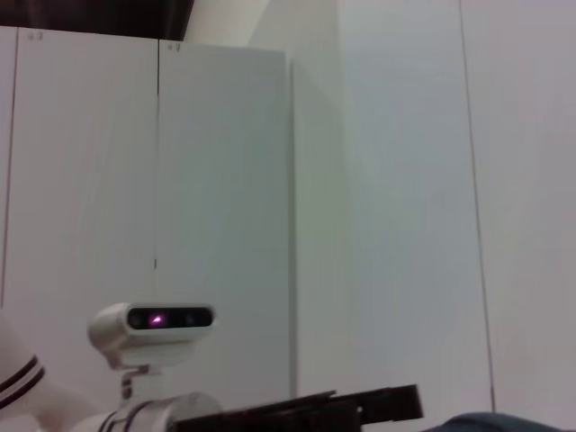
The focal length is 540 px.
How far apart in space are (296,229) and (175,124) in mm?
418

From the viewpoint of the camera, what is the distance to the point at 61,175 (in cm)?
134.7

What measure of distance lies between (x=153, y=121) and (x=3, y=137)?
1.157 ft

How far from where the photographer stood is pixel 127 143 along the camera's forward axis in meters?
1.390

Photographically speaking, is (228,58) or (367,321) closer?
(367,321)

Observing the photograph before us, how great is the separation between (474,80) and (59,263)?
104.1 centimetres

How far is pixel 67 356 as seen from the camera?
1.298 metres

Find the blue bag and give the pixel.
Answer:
(504, 421)

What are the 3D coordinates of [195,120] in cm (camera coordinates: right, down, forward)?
(-25.8, -25.7, 143.3)

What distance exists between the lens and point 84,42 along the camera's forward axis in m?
1.392

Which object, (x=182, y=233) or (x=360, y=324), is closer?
(x=360, y=324)

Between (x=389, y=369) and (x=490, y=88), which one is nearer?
(x=490, y=88)

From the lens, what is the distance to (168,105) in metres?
1.423

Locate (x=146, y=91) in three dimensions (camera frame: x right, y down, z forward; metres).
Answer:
(-0.382, -0.327, 1.415)

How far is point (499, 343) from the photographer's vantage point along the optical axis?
0.679m

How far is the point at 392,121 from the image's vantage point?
0.925m

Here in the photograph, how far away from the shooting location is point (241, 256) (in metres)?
1.415

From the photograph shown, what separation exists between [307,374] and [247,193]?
1.587 ft
